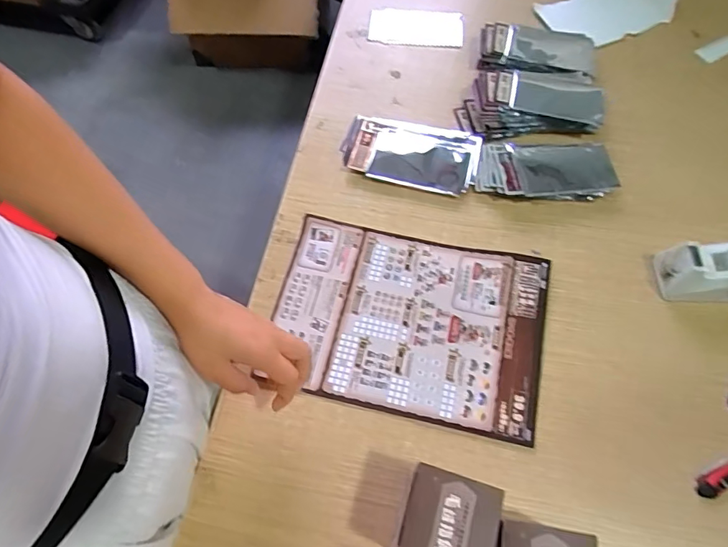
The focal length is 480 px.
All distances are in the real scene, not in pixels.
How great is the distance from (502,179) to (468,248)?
0.335 feet

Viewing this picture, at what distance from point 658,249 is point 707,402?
180mm

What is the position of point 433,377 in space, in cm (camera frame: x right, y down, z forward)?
(7.3, 11.0, 50.4)

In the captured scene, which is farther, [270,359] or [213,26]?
[213,26]

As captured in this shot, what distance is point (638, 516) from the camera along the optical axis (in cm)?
44.5

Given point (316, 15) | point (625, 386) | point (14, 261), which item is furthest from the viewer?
point (316, 15)

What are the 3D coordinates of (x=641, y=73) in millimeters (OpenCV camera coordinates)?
(418, -300, 720)

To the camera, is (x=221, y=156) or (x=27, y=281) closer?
(x=27, y=281)

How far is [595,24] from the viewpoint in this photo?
0.801 meters

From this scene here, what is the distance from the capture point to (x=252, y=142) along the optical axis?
170.7 centimetres

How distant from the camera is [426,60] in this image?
73.4 cm

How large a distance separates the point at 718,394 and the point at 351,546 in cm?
40.2

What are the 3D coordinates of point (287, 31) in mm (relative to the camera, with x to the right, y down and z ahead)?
(-259, -814, 1610)

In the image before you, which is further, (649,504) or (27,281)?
(649,504)

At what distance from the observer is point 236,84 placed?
189.9 centimetres

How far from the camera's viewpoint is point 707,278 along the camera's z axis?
1.675 feet

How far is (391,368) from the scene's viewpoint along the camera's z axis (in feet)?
1.670

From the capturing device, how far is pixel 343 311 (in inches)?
21.25

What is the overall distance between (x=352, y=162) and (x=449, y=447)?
363mm

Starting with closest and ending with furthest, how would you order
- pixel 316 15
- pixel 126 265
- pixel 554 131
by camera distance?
pixel 126 265 < pixel 554 131 < pixel 316 15

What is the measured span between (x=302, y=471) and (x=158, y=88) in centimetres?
192.7

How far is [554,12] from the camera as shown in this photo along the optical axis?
791 mm

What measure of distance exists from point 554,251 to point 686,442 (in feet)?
0.764
